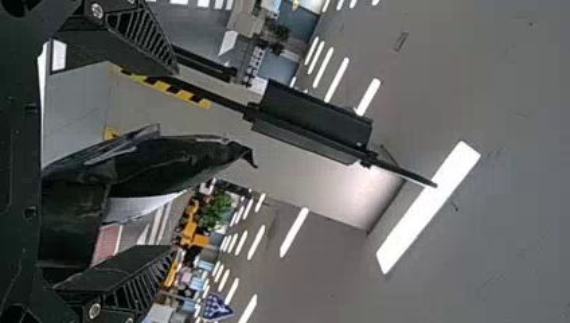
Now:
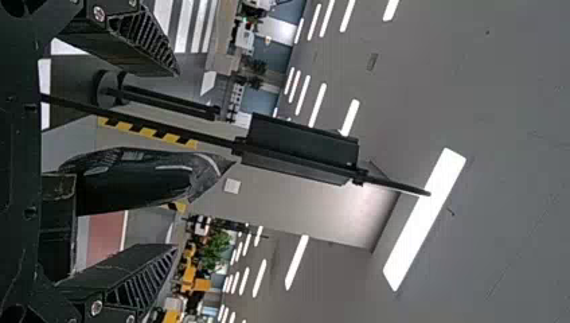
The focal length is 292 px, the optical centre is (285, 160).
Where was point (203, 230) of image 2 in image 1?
[208, 190]
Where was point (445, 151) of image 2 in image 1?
[460, 144]
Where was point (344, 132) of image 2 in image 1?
[360, 111]
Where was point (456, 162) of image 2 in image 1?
[469, 157]
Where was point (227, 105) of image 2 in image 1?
[246, 68]
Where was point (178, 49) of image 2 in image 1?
[201, 3]
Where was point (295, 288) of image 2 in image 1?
[288, 257]
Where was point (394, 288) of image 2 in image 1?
[384, 271]
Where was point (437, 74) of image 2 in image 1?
[467, 63]
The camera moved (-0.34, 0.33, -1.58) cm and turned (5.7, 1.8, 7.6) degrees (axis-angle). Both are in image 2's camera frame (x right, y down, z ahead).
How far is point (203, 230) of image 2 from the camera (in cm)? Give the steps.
Match in image 1: (208, 190)
Lens distortion: small
Corrected for the turn = (208, 190) rotated by (-5.7, -1.8, -7.6) degrees = (203, 231)
Parallax in y = 231 - 230 = 1 px, too small to triangulate
Estimated depth ≈ 889.3 cm
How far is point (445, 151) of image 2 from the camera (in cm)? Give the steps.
Match in image 1: (460, 144)
Lens distortion: small
Corrected for the turn = (460, 144) rotated by (-5.7, -1.8, -7.6) degrees = (445, 151)
Parallax in x = 445 - 445 = 0 px, too small to triangulate
Estimated depth ≈ 227.2 cm
